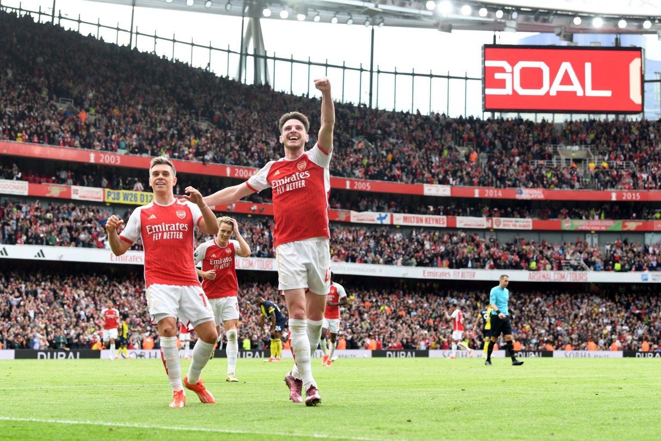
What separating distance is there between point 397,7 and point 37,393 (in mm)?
41570

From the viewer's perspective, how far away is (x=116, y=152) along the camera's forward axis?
43906 millimetres

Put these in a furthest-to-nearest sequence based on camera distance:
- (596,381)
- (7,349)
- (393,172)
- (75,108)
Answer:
(393,172), (75,108), (7,349), (596,381)

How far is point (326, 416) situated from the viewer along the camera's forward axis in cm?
686

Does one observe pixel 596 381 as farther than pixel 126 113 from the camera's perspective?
No

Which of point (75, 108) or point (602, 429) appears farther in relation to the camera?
point (75, 108)

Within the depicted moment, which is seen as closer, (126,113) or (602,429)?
(602,429)

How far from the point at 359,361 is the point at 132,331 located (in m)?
12.6

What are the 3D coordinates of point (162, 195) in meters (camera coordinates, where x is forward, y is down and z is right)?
(8.58, -0.28, -1.84)

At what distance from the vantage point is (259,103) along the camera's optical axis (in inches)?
2197

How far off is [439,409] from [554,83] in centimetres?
4897

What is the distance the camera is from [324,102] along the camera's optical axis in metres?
8.16

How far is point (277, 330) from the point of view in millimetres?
25062

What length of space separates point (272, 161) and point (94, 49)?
44197 millimetres

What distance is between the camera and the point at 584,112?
176 feet

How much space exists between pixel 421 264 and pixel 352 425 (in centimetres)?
4625

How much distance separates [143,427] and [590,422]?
3.66 m

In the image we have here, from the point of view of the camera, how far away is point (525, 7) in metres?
49.2

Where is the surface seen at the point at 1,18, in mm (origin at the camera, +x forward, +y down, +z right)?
(45438, -11692, -19038)

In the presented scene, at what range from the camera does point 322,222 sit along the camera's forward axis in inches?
334

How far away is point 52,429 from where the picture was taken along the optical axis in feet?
19.5

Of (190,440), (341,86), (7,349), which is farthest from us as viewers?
(341,86)

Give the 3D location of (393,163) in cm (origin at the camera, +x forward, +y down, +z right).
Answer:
(5672, -415, 452)
